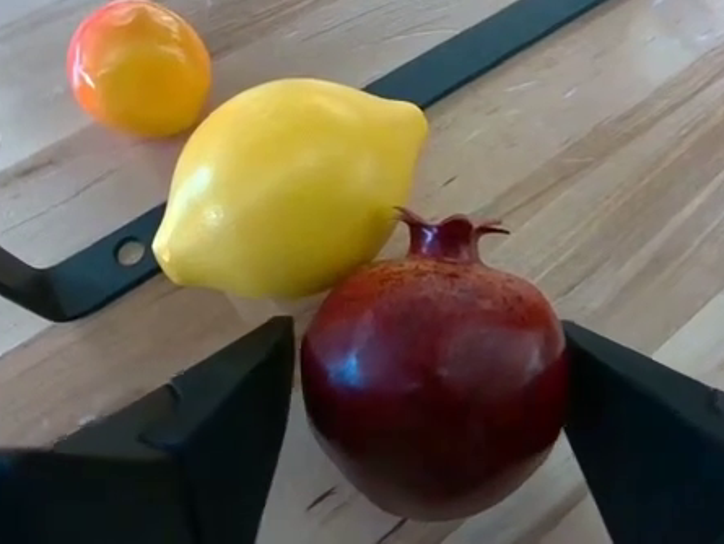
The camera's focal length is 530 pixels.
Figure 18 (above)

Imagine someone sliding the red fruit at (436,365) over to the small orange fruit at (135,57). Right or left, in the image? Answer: left
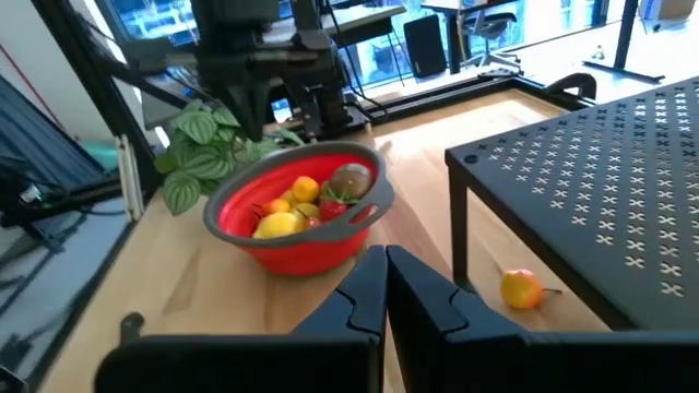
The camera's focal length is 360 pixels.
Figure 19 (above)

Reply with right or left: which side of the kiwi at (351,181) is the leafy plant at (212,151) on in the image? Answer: left
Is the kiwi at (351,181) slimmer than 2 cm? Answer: no
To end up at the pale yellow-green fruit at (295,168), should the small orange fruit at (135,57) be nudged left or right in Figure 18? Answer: right
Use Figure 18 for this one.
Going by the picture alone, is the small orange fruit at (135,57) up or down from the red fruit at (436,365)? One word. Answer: up
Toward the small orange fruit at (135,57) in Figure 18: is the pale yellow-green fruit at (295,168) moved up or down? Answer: up
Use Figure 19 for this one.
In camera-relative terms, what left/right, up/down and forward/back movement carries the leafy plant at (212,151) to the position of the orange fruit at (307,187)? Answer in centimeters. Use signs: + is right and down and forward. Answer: 14.6, 5.3, -8.0
